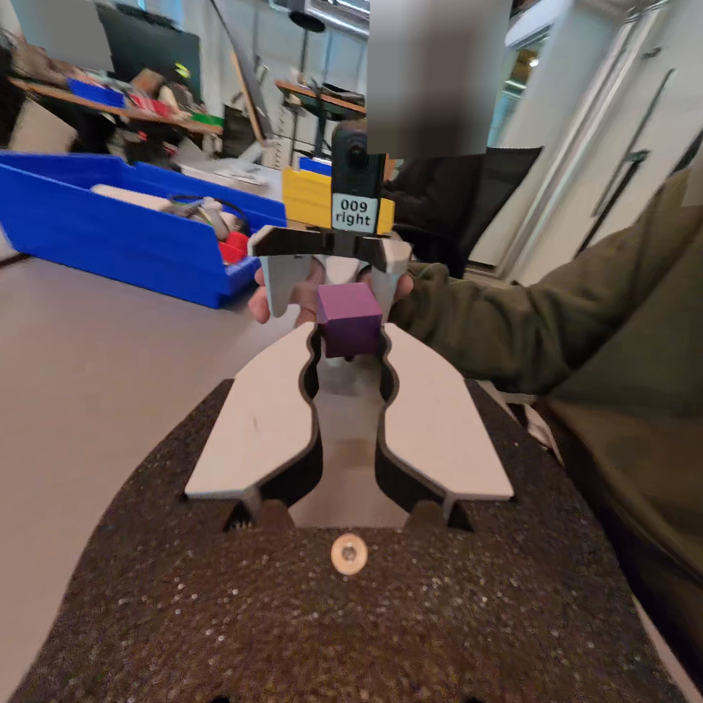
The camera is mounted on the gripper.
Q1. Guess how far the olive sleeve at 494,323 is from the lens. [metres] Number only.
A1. 0.37

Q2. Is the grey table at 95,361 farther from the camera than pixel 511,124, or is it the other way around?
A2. pixel 511,124

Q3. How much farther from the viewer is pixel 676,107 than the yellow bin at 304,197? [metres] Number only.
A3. 1.58

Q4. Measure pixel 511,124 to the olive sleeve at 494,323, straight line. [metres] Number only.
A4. 4.17

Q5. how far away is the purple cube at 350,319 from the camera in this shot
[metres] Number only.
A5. 0.12

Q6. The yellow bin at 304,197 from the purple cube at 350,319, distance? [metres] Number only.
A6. 0.71

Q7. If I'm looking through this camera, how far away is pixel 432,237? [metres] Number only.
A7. 0.98

